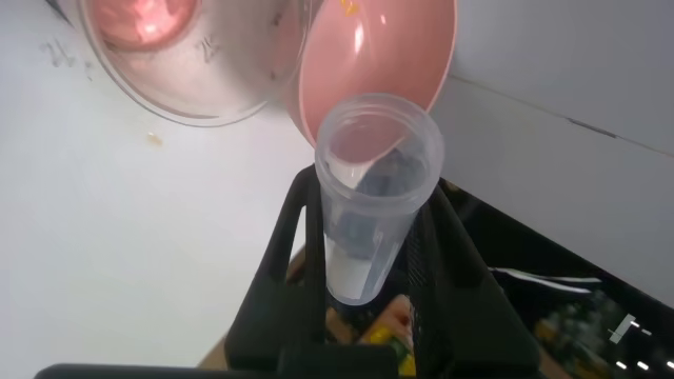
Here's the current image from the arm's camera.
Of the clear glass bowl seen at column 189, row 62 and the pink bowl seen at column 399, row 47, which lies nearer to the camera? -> The clear glass bowl is closest.
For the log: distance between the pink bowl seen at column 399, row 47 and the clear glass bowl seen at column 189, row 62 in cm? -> roughly 16.6 cm
